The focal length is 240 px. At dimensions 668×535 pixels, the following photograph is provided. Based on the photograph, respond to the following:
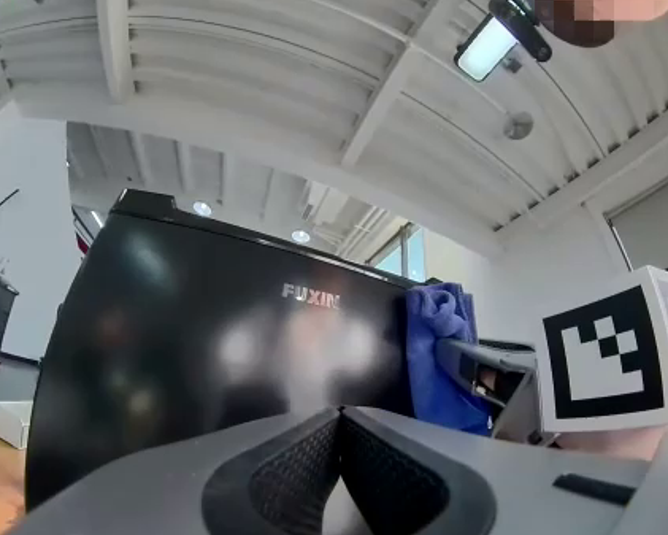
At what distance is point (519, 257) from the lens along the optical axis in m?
2.173

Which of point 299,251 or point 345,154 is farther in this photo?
point 345,154

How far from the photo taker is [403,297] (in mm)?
251

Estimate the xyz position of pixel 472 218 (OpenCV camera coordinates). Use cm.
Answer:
(150.0, -55.9, 238.3)

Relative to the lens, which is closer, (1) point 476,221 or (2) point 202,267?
(2) point 202,267

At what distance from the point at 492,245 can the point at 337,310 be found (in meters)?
2.829

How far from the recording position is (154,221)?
0.635ft

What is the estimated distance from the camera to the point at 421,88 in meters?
1.420

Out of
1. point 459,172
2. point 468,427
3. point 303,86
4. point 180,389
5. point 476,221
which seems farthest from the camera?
point 476,221

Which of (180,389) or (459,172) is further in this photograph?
(459,172)

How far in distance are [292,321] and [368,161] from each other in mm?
2092

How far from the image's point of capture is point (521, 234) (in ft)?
7.253

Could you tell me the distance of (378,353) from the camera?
0.694 feet

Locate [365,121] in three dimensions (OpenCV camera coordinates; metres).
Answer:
(0.214, -1.006, 1.513)

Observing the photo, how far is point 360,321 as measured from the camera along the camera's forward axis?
0.219 meters

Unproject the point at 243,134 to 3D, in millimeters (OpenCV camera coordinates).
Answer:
(-696, -1044, 1687)

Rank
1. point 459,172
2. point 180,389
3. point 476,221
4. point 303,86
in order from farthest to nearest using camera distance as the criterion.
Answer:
point 476,221 → point 459,172 → point 303,86 → point 180,389

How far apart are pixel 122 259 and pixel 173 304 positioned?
6.6cm

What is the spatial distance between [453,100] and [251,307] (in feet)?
6.527

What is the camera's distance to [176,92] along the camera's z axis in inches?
60.74

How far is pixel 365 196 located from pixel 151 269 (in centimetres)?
202.5

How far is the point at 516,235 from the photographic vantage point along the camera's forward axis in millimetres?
2262

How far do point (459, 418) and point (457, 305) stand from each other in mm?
108
